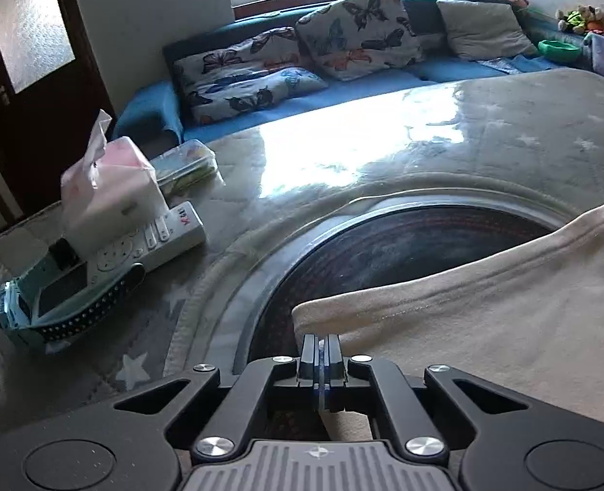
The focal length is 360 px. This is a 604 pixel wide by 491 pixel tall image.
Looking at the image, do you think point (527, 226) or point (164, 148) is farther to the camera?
point (164, 148)

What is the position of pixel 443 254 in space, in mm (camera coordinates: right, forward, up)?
(87, 210, -5)

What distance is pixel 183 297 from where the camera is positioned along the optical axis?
0.220m

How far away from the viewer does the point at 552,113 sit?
13.25 inches

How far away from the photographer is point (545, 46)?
1.504 meters

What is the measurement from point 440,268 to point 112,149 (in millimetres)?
292

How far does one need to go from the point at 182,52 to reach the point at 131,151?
1589 mm

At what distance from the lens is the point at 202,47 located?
1.551 metres

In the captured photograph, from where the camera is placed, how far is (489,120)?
33.5cm

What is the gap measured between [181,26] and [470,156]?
1827 mm

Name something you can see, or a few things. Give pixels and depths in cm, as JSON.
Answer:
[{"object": "cream garment", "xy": [511, 317], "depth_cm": 16.2}, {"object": "tissue pack", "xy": [110, 191], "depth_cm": 24.7}]

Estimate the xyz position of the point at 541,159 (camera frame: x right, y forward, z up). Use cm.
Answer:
(21.6, 26.6, 8.0)

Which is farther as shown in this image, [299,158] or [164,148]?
[164,148]

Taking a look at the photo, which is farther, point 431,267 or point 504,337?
point 431,267

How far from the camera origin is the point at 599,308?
0.147 meters

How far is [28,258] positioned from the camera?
1.003 feet

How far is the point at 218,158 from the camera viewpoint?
367 millimetres
